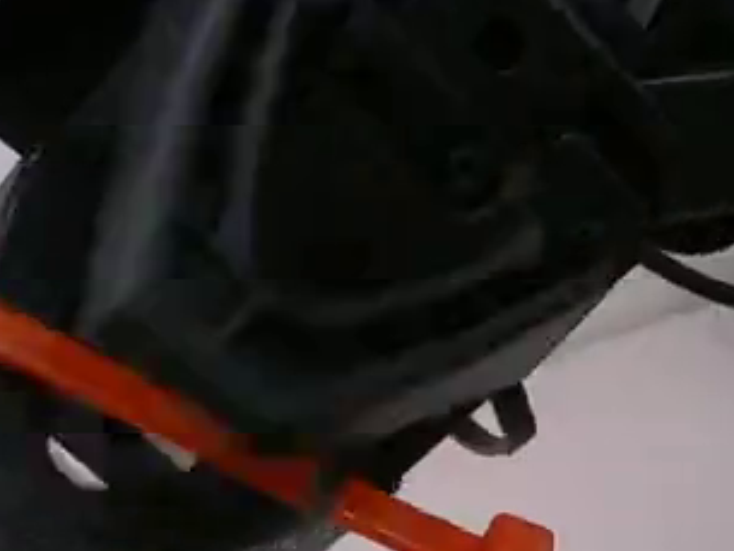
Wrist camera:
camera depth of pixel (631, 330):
92.2 centimetres
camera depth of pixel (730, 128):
21.4 centimetres
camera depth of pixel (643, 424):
73.3 centimetres
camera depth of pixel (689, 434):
68.8 centimetres
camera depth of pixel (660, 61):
22.4 centimetres
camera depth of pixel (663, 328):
89.6 centimetres
